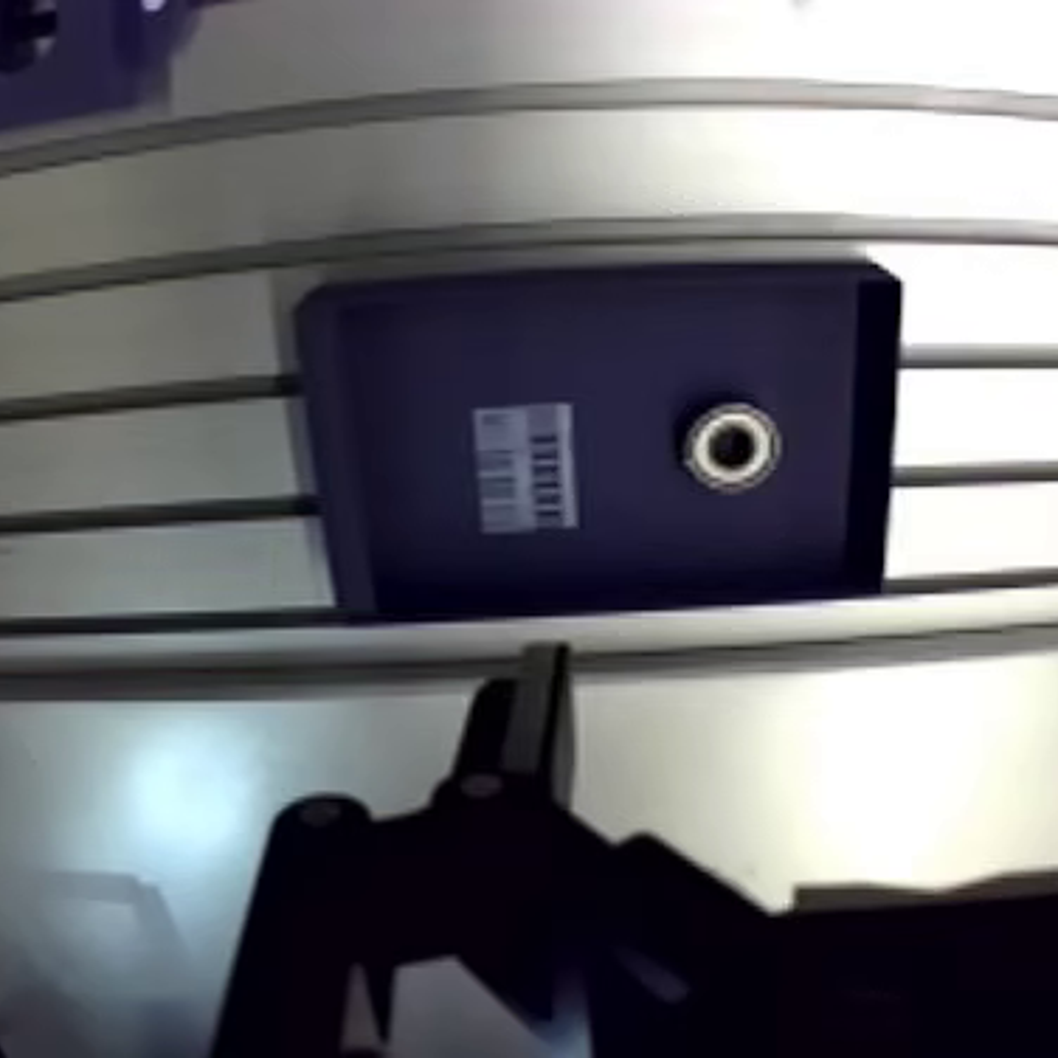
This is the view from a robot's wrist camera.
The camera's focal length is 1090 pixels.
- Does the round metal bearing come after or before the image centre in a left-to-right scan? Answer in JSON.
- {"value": "after"}
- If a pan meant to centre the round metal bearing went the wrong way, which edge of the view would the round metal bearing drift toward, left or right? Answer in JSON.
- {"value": "right"}
